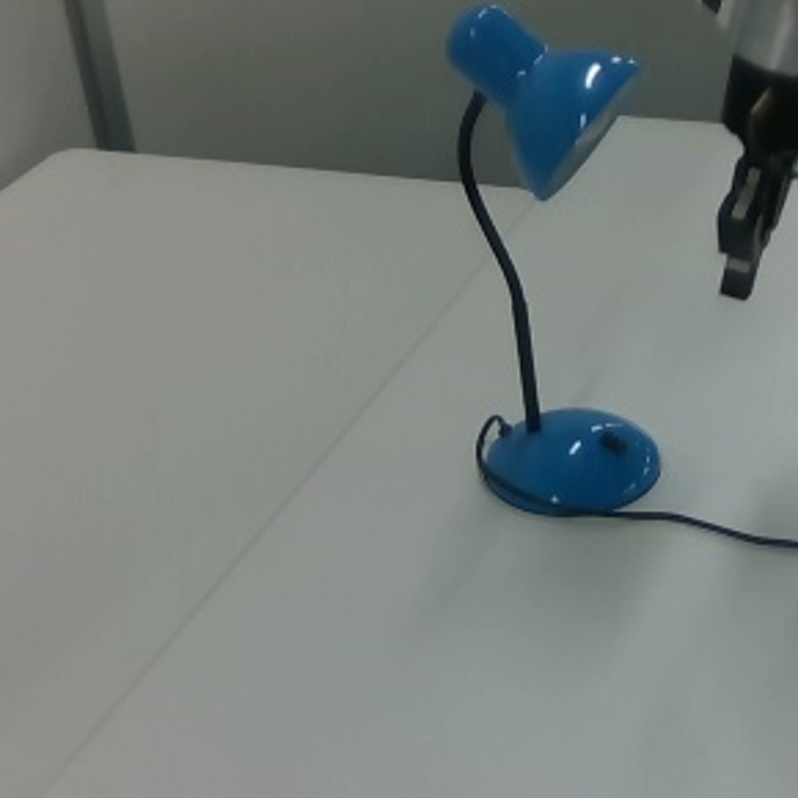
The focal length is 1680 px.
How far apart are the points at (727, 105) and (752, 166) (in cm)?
4.3
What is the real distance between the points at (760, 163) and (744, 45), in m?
0.078
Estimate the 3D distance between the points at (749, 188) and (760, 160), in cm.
1.9
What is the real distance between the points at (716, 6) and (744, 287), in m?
0.193
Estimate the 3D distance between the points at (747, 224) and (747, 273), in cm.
7.8
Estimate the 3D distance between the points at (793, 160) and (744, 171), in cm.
5.4
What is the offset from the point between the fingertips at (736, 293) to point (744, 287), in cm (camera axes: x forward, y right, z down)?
-1.8, 0.3, -0.1
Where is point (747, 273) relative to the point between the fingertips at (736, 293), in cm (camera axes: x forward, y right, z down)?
-2.6, 0.4, -0.9
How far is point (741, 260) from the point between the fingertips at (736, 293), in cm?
3.7
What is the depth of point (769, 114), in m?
1.087
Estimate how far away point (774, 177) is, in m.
1.130
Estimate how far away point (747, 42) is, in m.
1.066
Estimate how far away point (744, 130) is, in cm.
110.2
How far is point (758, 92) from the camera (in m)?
1.083
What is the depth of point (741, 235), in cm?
113.1
